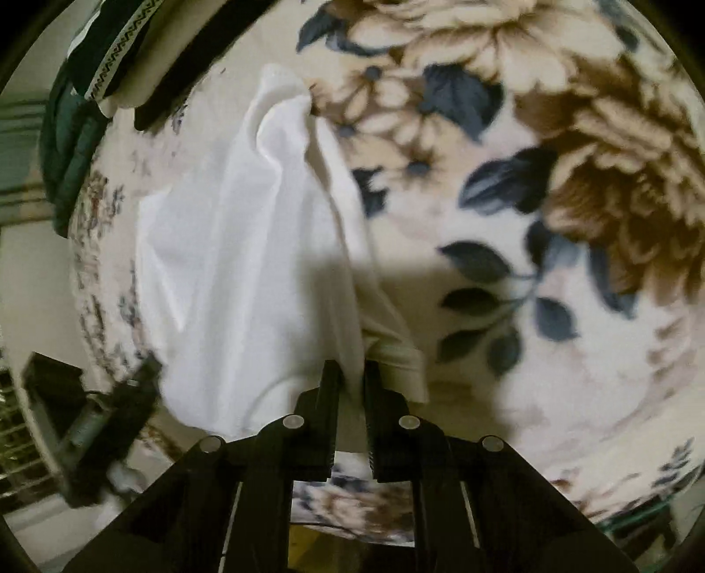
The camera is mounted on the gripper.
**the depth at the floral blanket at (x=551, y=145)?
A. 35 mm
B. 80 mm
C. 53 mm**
B

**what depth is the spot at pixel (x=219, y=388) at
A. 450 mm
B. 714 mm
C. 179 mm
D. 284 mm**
C

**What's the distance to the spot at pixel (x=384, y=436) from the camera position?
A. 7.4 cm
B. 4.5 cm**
A

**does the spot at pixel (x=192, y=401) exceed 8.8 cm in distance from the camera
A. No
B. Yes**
B

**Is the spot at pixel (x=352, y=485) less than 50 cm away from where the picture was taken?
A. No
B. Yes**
B

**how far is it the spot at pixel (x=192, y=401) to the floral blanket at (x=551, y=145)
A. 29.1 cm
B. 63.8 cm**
A

